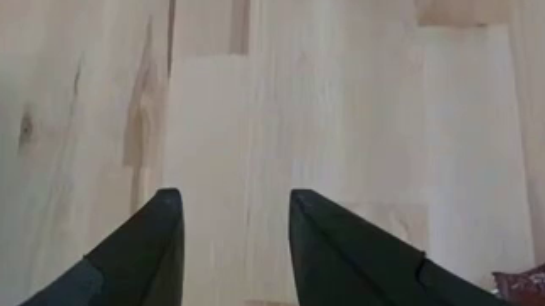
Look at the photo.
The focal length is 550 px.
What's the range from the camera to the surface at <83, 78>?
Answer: 30.3 cm
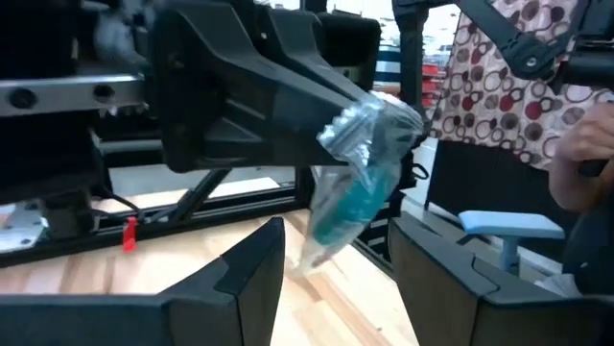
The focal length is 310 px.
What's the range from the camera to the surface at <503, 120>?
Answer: 181.0 cm
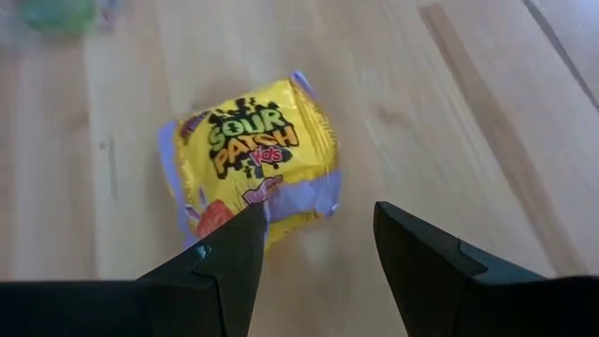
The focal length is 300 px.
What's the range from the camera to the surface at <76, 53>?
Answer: 17.8 cm
